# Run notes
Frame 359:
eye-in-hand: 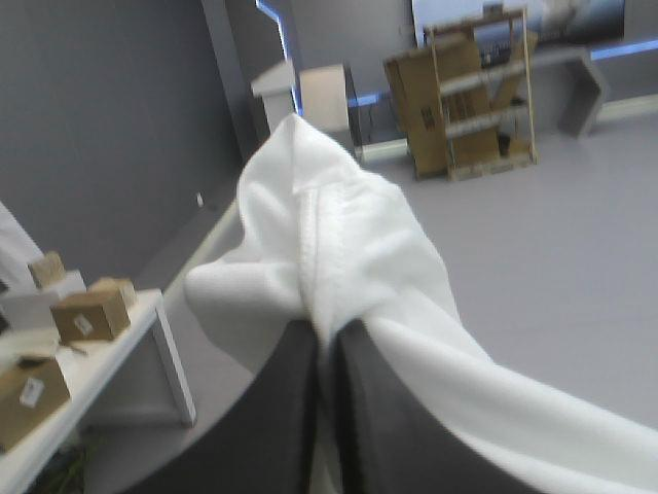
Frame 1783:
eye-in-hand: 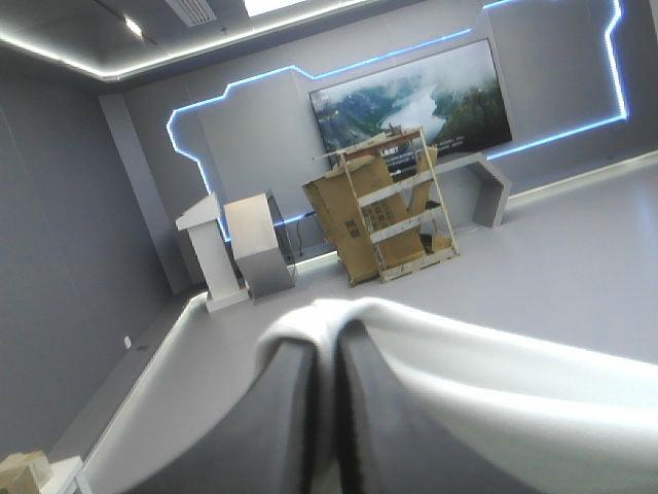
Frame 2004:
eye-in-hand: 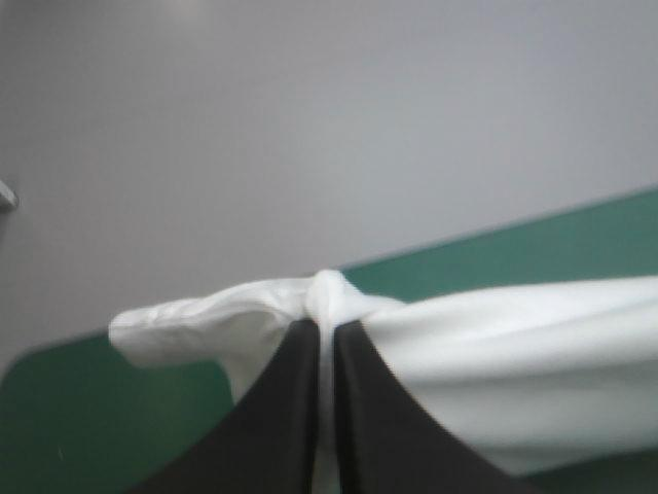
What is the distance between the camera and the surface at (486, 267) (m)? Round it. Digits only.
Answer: 0.5
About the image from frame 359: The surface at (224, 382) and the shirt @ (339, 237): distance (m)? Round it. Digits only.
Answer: 2.6
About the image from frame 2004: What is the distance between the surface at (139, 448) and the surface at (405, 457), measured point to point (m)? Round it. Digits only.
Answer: 0.4
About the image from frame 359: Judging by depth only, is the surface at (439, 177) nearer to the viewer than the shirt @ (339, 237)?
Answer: No.
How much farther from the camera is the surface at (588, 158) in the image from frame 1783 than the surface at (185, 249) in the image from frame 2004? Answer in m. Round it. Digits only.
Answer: 5.5
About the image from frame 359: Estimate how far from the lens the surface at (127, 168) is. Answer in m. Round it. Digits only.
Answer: 3.7
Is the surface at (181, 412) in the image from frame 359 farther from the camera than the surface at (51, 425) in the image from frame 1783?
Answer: No.
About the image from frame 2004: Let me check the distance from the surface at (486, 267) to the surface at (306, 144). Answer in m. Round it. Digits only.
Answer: 0.3
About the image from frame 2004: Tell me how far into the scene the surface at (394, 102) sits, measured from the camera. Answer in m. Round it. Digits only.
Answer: 0.7
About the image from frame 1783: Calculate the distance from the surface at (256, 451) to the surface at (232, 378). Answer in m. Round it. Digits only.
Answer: 3.8
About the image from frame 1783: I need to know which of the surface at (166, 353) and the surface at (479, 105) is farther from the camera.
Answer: surface at (479, 105)
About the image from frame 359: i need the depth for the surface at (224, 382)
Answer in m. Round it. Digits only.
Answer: 2.5
